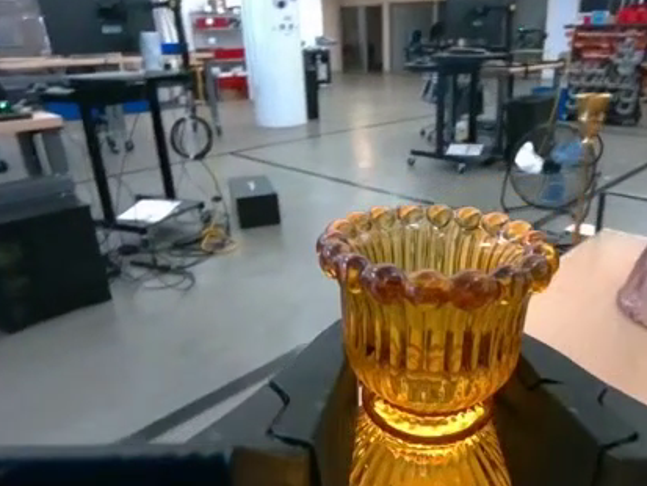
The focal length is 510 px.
How far back from the lens is the spot at (459, 7)? Report lengths in feet. Just the number. Answer: 12.0
Please estimate how far the spot at (72, 44) lies from the spot at (69, 430). Report lengths in feet. Just the number. Answer: 6.9
Is distance camera to the spot at (82, 373) smaller than 20 feet? Answer: Yes
Range to the spot at (32, 145)? Report lengths in feet. Just the number. Answer: 9.5
Judge whether the spot at (607, 43) lies more than 7.8 feet away from the camera. Answer: Yes
